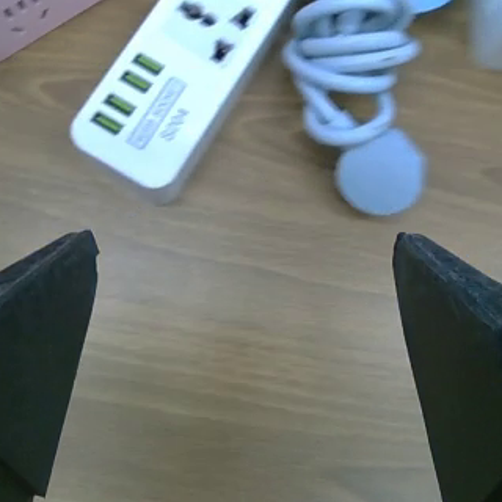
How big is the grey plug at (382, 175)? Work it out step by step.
Actual size ≈ 3.8 cm
Opposite edges: (342, 195), (423, 157)
Size in pixels = √((423 - 342)² + (195 - 157)²) = 89 px
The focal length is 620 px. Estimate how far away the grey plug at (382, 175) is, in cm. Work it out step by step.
Depth = focal length · actual size / size in pixels = 620 · 3.8 / 89 = 26.5 cm
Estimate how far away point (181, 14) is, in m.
0.269
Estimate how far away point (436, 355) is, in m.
0.115
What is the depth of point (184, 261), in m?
0.274
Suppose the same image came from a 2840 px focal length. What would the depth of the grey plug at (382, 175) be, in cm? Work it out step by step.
Depth = focal length · actual size / size in pixels = 2840 · 3.8 / 89 = 121.3 cm
